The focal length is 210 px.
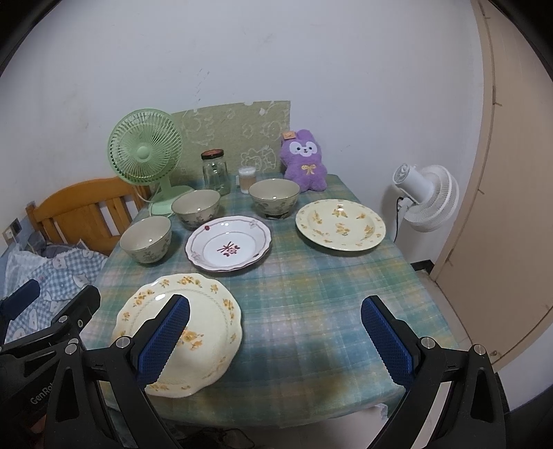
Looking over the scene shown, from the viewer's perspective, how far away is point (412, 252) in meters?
1.16

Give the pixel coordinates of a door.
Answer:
(512,207)

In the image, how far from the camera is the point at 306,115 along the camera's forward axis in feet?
2.11

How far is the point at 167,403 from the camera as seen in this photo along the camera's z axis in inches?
7.52

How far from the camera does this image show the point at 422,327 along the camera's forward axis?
0.27 meters

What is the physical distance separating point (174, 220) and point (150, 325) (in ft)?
1.73

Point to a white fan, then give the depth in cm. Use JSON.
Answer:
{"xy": [427, 197], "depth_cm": 64.4}

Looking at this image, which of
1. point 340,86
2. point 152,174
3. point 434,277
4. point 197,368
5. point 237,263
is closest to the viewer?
point 197,368

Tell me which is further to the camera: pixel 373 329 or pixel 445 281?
pixel 445 281

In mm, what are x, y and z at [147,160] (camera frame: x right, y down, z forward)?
(-321, -190, 440)

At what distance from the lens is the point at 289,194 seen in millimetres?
538

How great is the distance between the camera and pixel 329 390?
214mm

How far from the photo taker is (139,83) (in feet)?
1.56

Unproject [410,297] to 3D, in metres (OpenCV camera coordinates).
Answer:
(0.242, 0.111, 0.317)

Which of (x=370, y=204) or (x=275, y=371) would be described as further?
(x=370, y=204)

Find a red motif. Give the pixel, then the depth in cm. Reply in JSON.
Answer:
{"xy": [230, 247], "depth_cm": 44.3}

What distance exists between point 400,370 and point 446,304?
1483 millimetres

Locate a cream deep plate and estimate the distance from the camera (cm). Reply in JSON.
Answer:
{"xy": [340, 225], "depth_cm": 49.5}

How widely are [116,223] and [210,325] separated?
79.1 centimetres

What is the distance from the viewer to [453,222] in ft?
3.22

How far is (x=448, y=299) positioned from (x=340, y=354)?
4.394 ft
